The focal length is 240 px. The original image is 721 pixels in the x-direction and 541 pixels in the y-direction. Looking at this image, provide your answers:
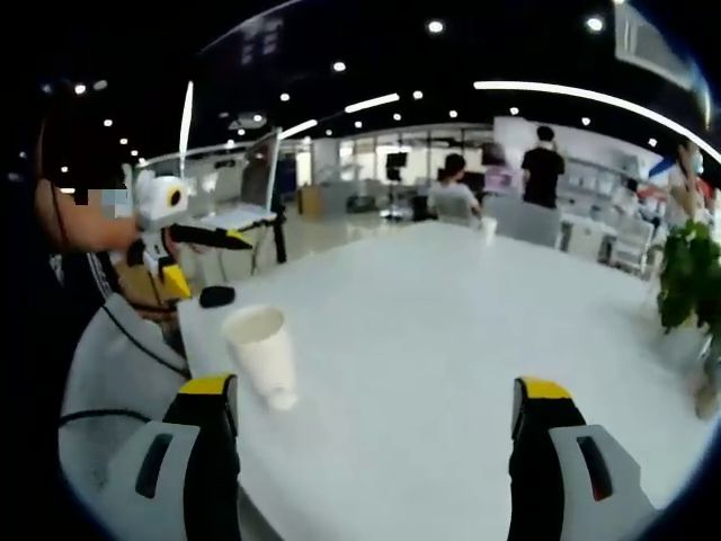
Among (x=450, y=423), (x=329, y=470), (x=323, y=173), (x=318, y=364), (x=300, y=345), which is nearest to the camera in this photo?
(x=329, y=470)

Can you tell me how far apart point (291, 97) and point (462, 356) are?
499.2cm

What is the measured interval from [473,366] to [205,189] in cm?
588.6

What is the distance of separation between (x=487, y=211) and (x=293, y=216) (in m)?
4.823

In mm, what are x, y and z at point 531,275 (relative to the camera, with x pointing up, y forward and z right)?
(-5, 596, 471)

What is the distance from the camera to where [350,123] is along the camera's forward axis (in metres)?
5.011

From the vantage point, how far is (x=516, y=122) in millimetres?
3477

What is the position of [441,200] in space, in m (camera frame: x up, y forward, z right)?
(0.736, 2.231, 0.685)

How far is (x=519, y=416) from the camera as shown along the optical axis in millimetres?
71

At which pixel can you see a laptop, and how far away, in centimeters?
(252, 186), 66.1 centimeters

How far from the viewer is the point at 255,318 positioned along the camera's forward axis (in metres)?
0.241

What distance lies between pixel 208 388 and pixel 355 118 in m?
6.223

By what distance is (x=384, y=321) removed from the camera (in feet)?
1.379

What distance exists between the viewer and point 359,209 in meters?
5.210

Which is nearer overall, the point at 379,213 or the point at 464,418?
the point at 464,418

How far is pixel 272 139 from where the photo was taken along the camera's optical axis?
550 mm

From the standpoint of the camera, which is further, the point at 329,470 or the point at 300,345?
the point at 300,345

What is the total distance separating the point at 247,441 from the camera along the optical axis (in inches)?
7.55
